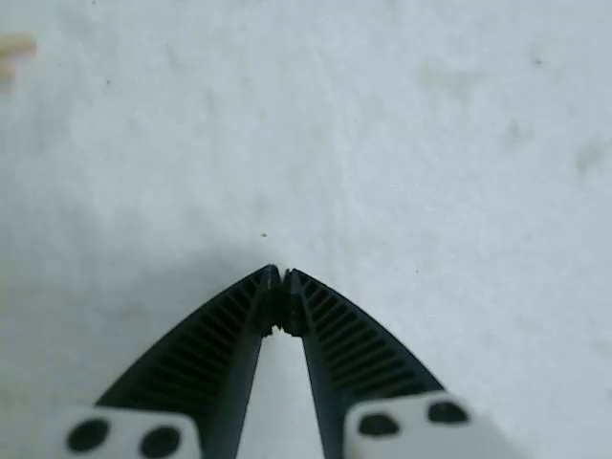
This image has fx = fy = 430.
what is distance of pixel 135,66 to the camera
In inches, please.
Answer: About 5.0 in
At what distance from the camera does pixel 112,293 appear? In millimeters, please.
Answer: About 124 mm
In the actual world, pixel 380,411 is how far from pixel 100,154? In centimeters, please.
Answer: About 10.0 cm
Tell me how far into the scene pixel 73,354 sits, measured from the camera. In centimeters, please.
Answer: About 12.2 cm
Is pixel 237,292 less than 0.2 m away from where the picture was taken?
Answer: Yes
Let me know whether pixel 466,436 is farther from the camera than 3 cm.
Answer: Yes
